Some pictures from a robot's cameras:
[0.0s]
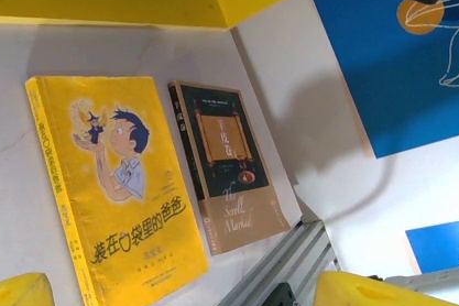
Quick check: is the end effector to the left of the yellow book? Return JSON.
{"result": false}
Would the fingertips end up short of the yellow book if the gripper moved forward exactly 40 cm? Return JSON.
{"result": false}
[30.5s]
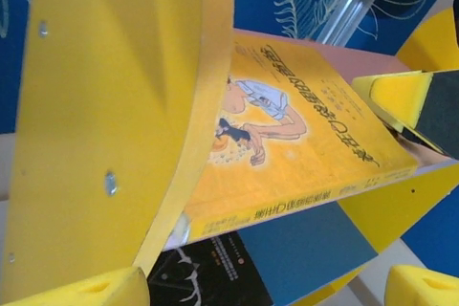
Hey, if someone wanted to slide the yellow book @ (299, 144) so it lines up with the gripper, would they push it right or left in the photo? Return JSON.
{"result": "left"}
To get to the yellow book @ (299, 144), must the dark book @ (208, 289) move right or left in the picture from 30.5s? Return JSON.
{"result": "right"}
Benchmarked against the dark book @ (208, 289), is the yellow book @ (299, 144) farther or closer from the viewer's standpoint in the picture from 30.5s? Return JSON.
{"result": "closer"}
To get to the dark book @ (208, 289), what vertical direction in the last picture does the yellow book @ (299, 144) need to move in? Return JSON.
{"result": "down"}
